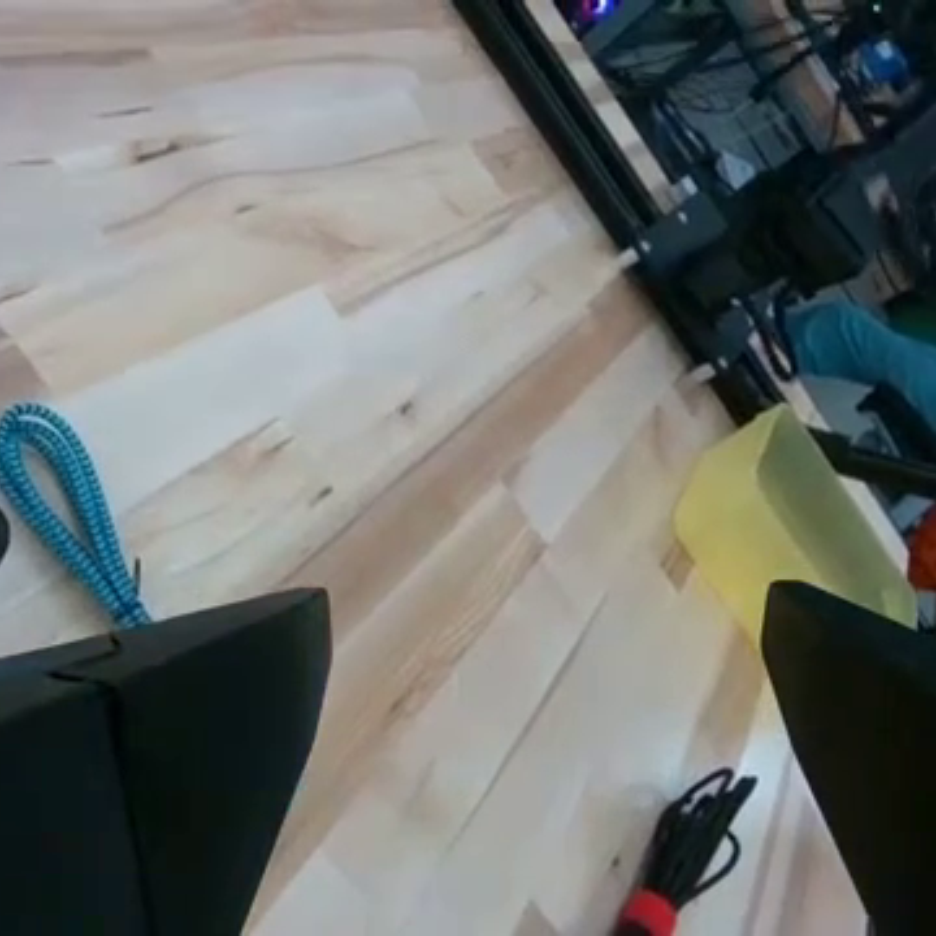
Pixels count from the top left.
1. Depth estimate for the yellow container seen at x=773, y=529, please. Tell me briefly.
The camera is 510mm from the yellow container.
2. The yellow container left of the gripper? (yes/no)
No.
